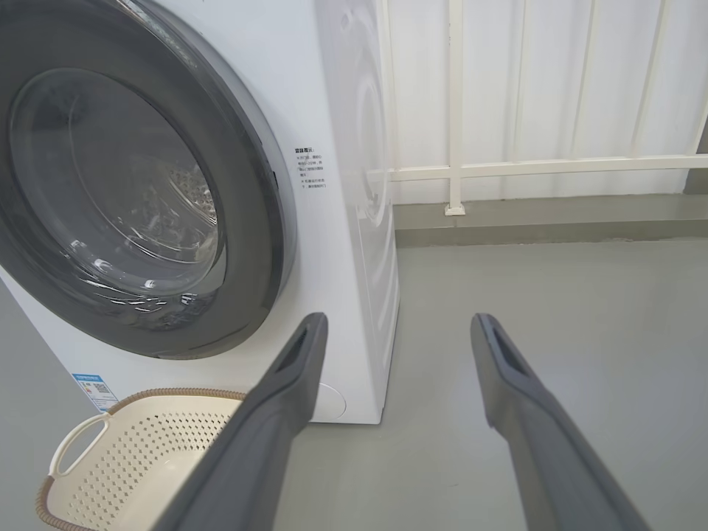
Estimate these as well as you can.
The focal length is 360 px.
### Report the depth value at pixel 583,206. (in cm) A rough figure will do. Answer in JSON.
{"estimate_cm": 109}

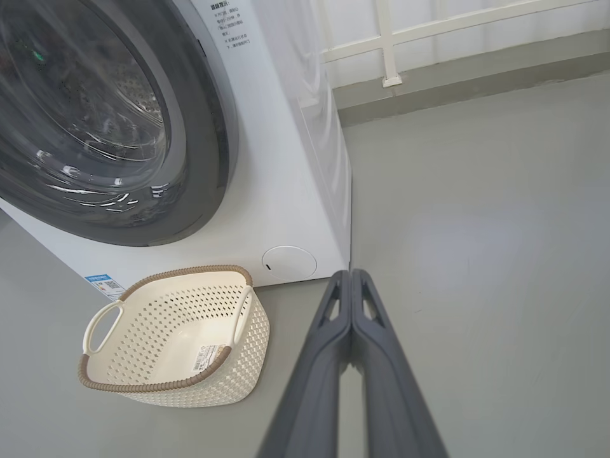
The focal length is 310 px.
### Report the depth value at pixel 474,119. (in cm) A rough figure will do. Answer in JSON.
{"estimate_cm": 87}

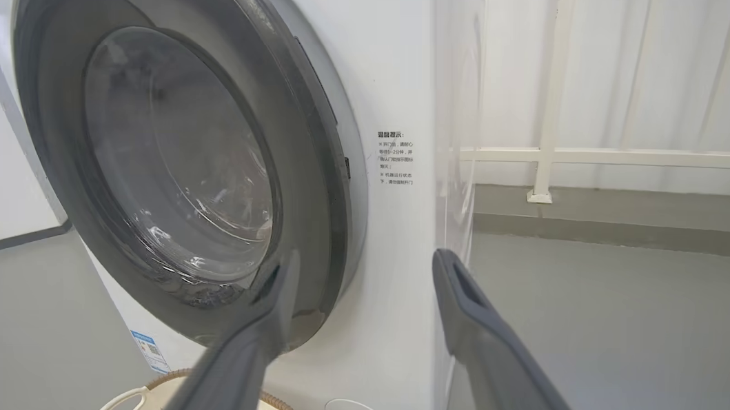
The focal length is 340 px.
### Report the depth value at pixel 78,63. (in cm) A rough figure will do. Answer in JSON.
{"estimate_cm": 34}

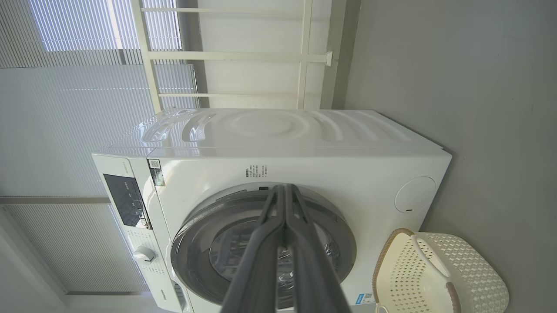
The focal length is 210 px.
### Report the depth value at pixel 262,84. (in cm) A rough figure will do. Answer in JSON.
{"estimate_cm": 109}

